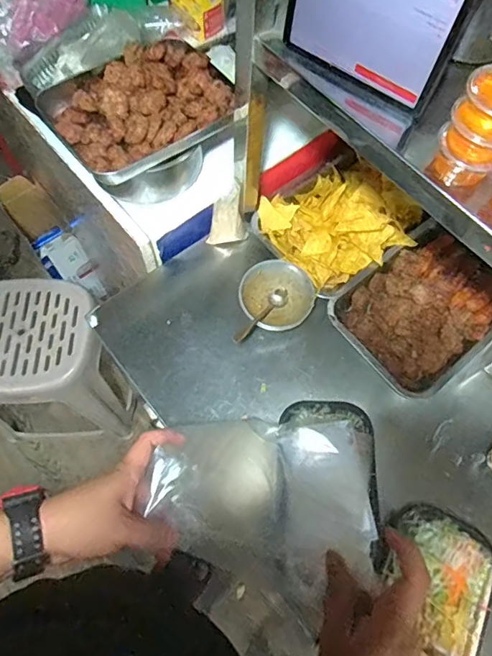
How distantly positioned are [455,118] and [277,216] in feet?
1.398

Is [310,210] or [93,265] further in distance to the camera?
[93,265]

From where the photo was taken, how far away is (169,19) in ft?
2.888

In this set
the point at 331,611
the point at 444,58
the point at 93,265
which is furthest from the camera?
the point at 93,265

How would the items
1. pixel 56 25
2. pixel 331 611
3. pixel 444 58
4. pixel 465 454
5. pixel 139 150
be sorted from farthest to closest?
1. pixel 56 25
2. pixel 465 454
3. pixel 139 150
4. pixel 444 58
5. pixel 331 611

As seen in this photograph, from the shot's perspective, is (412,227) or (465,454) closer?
(465,454)

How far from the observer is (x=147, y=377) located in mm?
738

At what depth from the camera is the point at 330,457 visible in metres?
0.615

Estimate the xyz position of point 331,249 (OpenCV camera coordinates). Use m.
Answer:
(0.138, -0.127, 0.759)

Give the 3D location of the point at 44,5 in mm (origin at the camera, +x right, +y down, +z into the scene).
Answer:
(-346, -552, 788)

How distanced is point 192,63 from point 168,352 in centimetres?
43.4

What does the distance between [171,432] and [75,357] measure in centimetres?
67.3

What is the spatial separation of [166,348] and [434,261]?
0.466 meters

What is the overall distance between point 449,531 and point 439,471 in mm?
96

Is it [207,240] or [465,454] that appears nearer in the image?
[465,454]

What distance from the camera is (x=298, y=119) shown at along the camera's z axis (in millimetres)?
873

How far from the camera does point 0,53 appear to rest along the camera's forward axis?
0.843m

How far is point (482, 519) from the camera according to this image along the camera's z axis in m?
0.672

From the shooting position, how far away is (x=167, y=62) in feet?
2.317

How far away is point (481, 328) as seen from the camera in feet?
2.407

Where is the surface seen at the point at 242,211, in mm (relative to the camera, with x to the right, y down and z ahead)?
(-6, -192, 772)

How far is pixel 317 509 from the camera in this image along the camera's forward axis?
0.540 m

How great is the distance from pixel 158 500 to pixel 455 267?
599 mm
